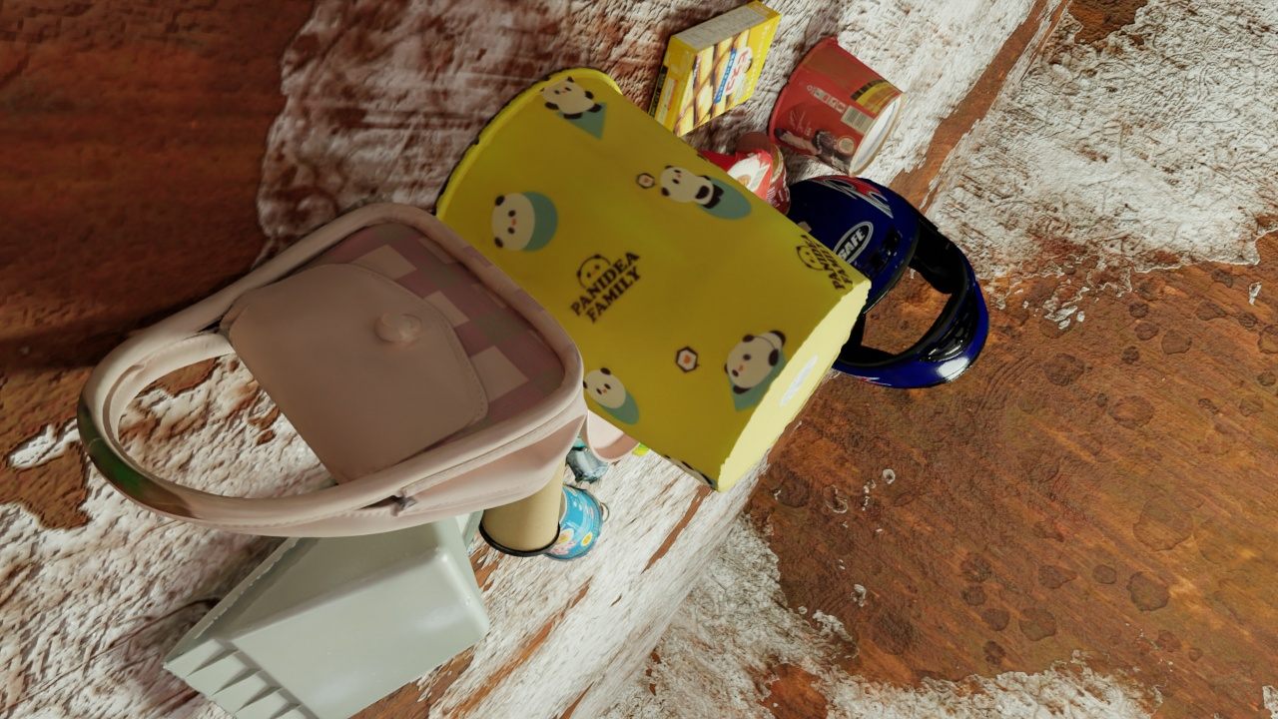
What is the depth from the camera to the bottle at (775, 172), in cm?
105.2
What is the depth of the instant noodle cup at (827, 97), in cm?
106.0
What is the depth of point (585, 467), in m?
1.16
